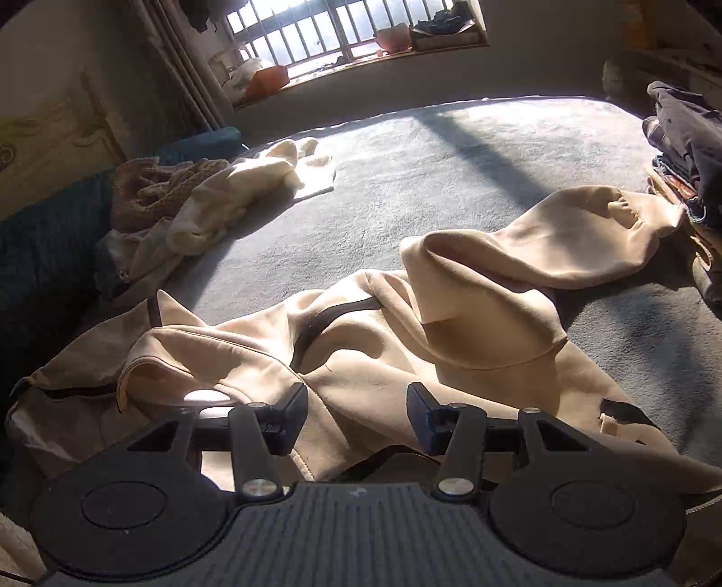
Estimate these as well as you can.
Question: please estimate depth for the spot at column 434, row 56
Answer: 122.6 centimetres

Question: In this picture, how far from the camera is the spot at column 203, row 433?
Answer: 8.0 centimetres

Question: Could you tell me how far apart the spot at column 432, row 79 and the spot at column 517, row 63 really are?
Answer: 43.1 centimetres

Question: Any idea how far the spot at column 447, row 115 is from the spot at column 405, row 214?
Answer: 50.5 centimetres

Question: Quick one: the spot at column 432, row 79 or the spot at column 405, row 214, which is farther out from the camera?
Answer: The spot at column 432, row 79

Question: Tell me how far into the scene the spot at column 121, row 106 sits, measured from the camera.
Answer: 117.0 centimetres

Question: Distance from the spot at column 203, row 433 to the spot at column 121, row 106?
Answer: 194.0 centimetres

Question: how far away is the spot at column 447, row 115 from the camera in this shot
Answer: 76.5 centimetres

